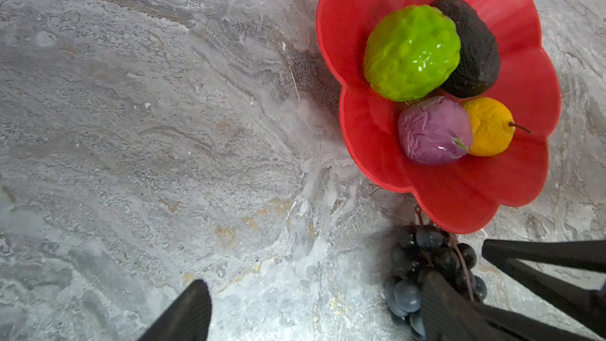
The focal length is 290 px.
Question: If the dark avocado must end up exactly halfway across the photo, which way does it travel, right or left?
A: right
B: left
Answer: B

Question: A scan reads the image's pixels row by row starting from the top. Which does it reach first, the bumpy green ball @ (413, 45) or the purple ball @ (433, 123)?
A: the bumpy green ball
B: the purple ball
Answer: A

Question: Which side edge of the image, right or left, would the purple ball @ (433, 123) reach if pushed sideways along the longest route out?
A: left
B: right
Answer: A

